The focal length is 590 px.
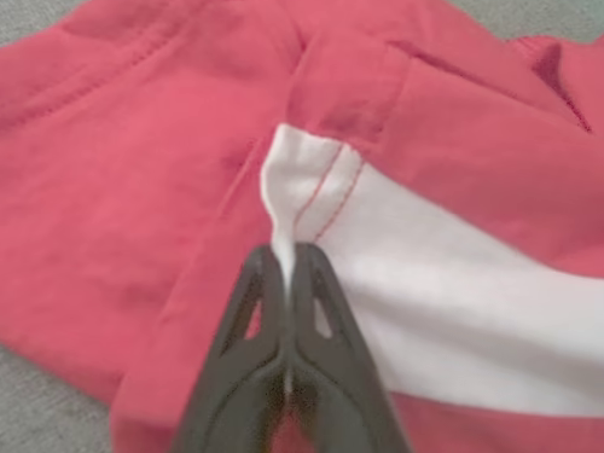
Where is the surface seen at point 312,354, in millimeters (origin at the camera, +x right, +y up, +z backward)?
(1, -17, -80)

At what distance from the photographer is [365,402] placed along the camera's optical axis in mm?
73

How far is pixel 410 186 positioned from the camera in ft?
0.355

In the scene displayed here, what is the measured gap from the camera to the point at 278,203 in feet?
0.336

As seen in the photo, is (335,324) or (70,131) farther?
(70,131)

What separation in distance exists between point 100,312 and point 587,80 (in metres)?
0.119

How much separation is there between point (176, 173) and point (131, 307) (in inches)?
1.17

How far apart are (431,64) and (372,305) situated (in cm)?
5.0

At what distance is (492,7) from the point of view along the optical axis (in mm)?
226

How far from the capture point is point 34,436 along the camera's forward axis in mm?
125

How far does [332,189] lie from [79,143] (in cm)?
6.1

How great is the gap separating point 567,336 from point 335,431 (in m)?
0.058

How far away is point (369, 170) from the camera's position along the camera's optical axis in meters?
0.107

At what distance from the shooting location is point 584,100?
12.8 cm

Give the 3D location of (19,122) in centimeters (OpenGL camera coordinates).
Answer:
(-6.4, 2.4, -13.0)

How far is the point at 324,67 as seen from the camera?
0.108m

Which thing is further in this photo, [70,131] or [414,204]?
[70,131]

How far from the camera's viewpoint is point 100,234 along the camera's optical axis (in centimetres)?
12.5

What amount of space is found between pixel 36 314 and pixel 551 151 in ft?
0.362

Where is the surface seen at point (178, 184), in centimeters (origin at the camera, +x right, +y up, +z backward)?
(-2.6, 0.9, -12.3)

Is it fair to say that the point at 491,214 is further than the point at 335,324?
Yes
